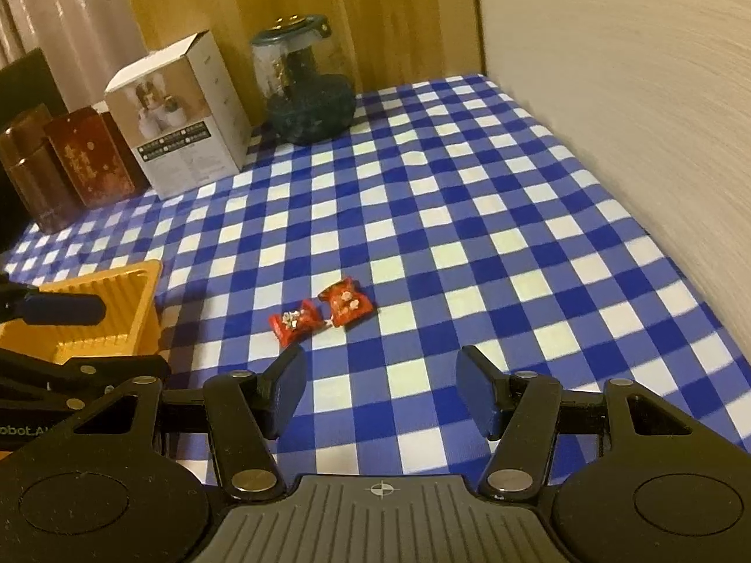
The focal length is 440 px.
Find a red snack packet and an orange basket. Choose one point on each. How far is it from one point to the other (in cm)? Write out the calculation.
Red snack packet: at (348, 305), depth ≈ 34.5 cm
Orange basket: at (114, 329), depth ≈ 38.6 cm
Gap across the image ≈ 25.1 cm
Depth gap = 38.6 − 34.5 = 4.1 cm
Straight-line distance = √(gap across the image² + depth gap²) = √(25.1² + 4.1²) = 25.4 cm
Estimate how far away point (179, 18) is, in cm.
53.4
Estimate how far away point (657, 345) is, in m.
0.27
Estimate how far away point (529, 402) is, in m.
0.08
